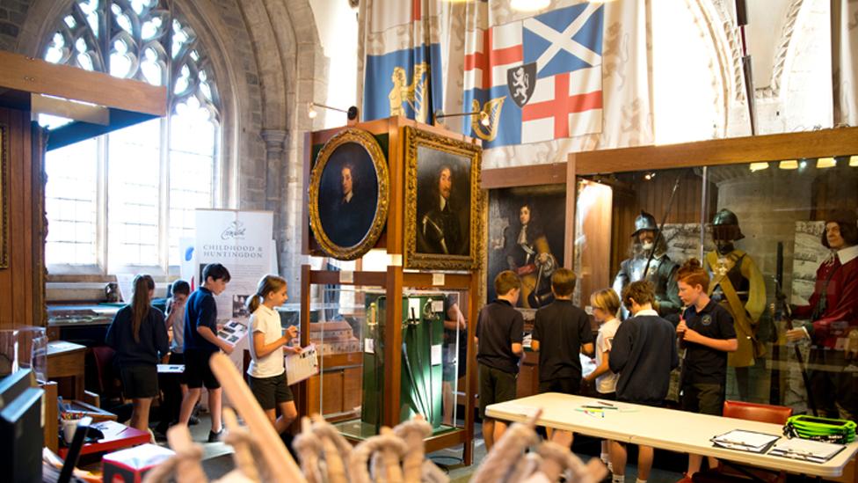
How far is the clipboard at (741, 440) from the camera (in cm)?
330.1
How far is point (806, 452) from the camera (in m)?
3.189
